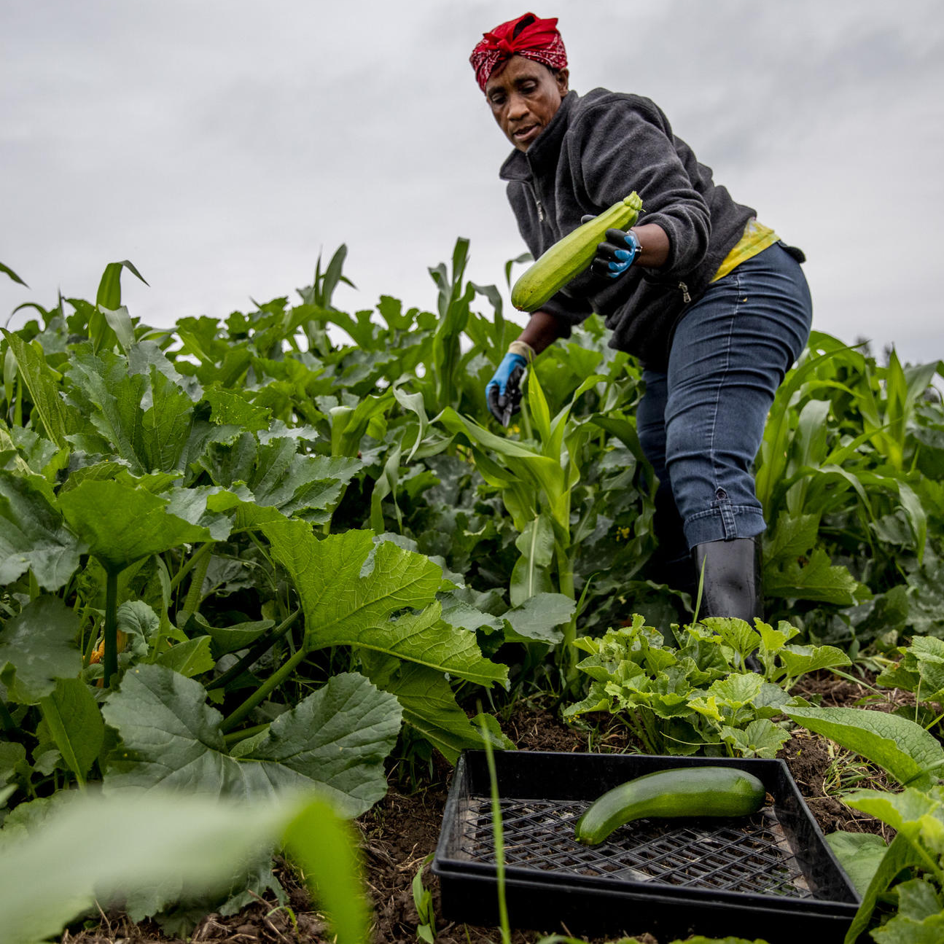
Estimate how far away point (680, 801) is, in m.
1.288
